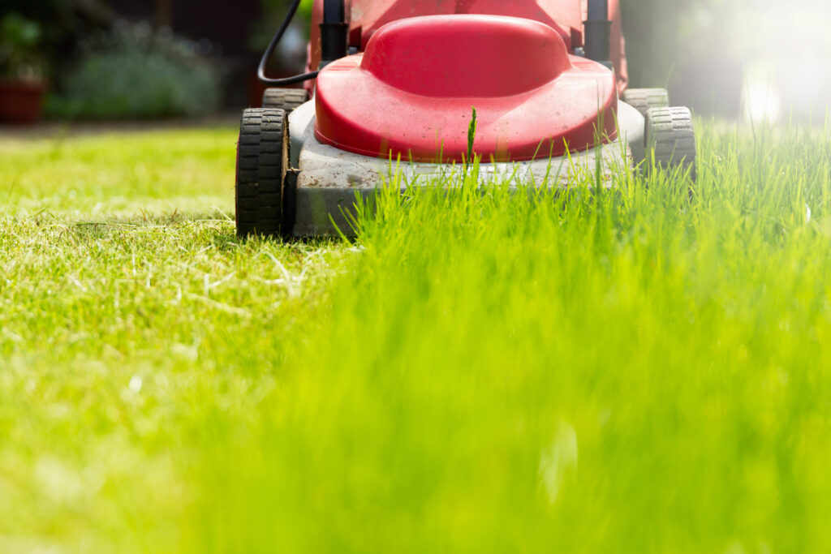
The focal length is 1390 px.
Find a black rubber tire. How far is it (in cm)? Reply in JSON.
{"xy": [261, 172], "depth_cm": 145.3}
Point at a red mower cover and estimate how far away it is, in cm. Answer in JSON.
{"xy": [462, 79], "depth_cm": 150.4}
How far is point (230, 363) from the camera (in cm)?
108.6
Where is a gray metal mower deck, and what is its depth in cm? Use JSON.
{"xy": [367, 173], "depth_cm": 145.4}
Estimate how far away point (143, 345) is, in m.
1.122
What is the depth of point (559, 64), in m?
1.537
